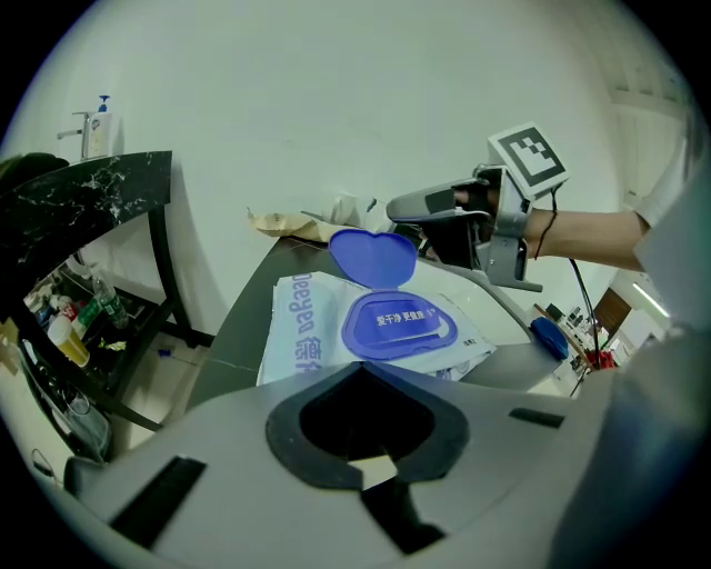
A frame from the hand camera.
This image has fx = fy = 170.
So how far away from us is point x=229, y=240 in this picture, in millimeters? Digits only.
425
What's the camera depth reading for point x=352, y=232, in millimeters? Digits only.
196
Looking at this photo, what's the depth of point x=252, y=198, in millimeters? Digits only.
376
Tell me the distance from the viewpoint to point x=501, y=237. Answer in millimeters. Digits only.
121
